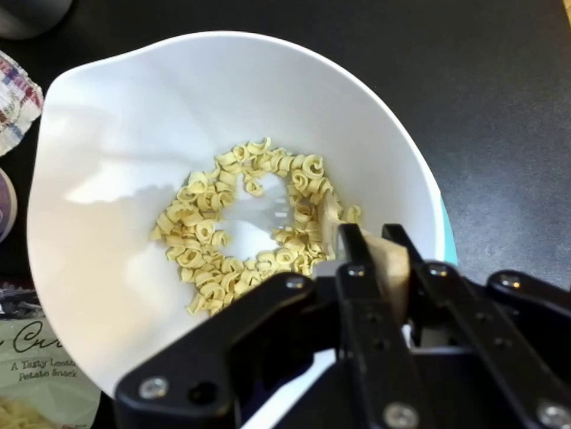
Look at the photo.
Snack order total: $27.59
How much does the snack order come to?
$27.59

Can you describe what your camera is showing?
A white bowl with a pouring lip sits on a dark surface with pale yellow curly pieces inside, while my black gripper reaches in from the lower right and some packaging lies along the left edge.

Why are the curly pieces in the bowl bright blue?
They aren't blue; the curly pieces are pale yellow.

Not the pixel distance, the real one: how far is point x=162, y=392 from point x=551, y=126, in centimetres? Reply in plain English.
I get 48.9 cm.

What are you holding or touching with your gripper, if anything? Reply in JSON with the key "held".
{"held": "a light tan, wooden-looking utensil"}

distance camera the white bowl at x=97, y=250
(Unit: centimetres) Reply in plain English.
About 35.7 cm.

